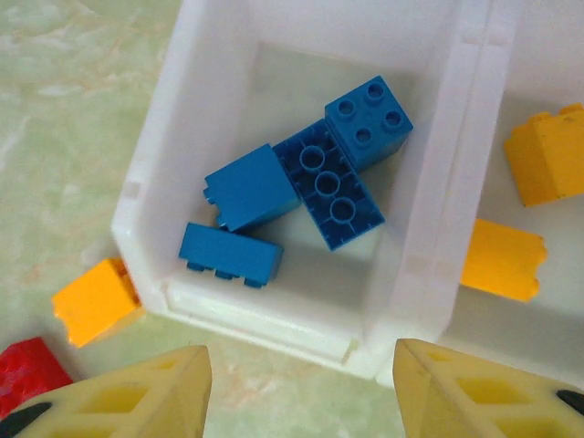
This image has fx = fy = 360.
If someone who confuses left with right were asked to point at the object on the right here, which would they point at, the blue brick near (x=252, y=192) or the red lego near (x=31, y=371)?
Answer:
The red lego.
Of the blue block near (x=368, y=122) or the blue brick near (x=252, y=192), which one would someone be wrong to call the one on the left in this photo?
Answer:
The blue block.
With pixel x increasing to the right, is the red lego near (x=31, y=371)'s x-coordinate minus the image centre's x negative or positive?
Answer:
Negative.
